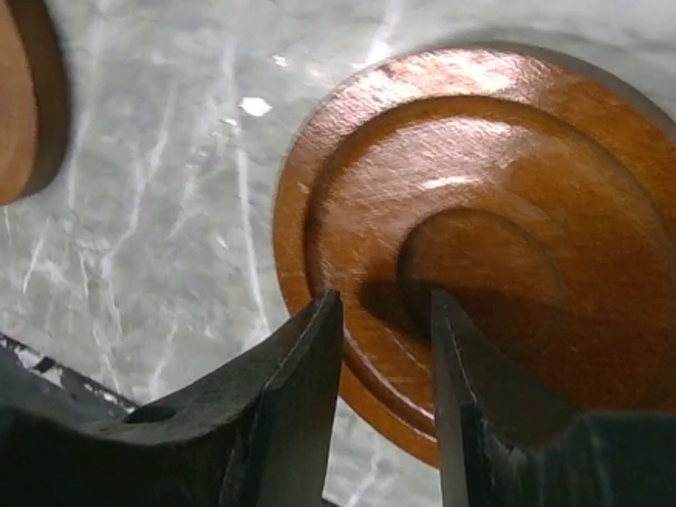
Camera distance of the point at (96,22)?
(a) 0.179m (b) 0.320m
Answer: a
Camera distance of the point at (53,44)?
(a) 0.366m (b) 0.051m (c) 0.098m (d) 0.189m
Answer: d
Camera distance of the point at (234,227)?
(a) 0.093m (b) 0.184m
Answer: b
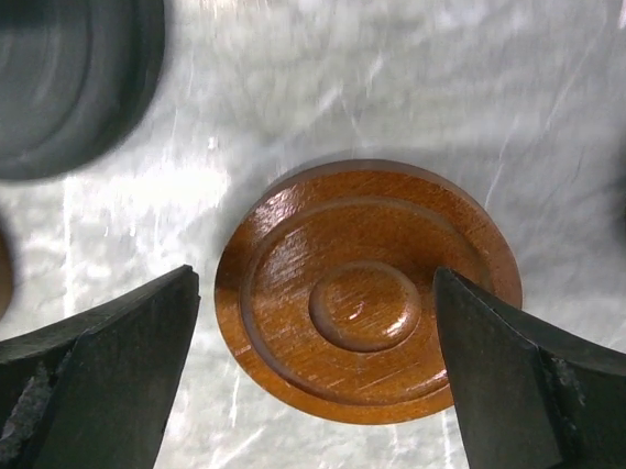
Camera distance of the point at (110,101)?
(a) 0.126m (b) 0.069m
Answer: a
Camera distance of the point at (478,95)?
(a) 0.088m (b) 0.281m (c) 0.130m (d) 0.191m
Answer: c
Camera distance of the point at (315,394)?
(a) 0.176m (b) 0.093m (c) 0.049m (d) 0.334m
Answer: a
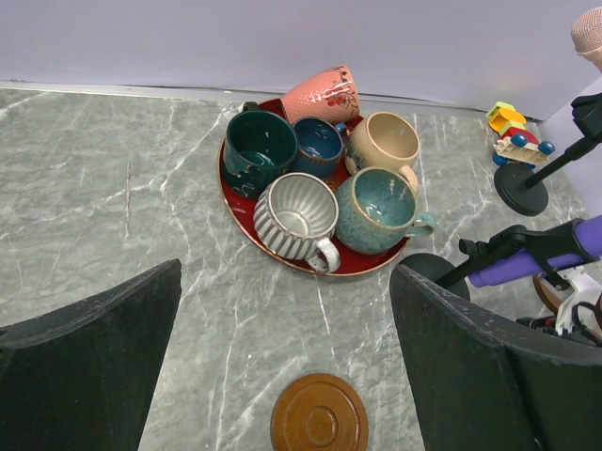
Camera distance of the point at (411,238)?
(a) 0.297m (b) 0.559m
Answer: b
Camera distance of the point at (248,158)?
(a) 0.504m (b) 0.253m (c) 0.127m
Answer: a
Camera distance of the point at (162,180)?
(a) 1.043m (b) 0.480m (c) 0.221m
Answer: b
